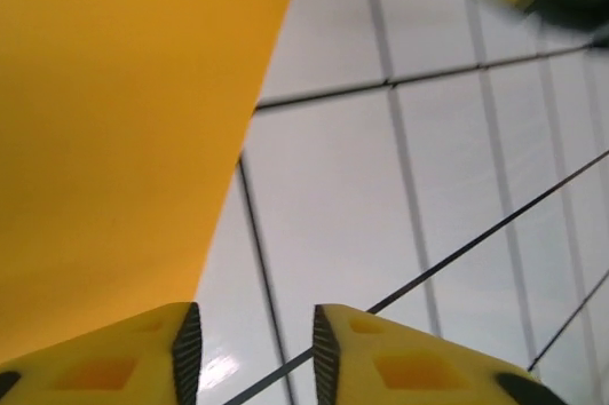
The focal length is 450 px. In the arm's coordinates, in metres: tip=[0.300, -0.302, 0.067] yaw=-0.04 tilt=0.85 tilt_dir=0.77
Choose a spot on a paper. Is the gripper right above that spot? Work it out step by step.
Paper: at (71, 169)
Going straight down, the gripper lands at: (137, 286)
Error right in the picture ≈ -0.021 m
Error up in the picture ≈ 0.035 m
Picture right, in the arm's axes = (cos(yaw), sin(yaw)) = (cos(-0.04), sin(-0.04)) = (0.999, -0.040)
Picture up, in the arm's axes = (-sin(yaw), cos(yaw)) = (0.040, 0.999)
Move = error right × picture right + error up × picture up = -0.021 × (0.999, -0.040) + 0.035 × (0.040, 0.999) = (-0.020, 0.036) m
New position = tip + move = (0.300, -0.302) + (-0.020, 0.036) = (0.280, -0.266) m
Distance to move = √((-0.020)² + 0.036²) = 0.041 m
Lined up (within 0.02 m)? 0.041 ≥ 0.02, so no
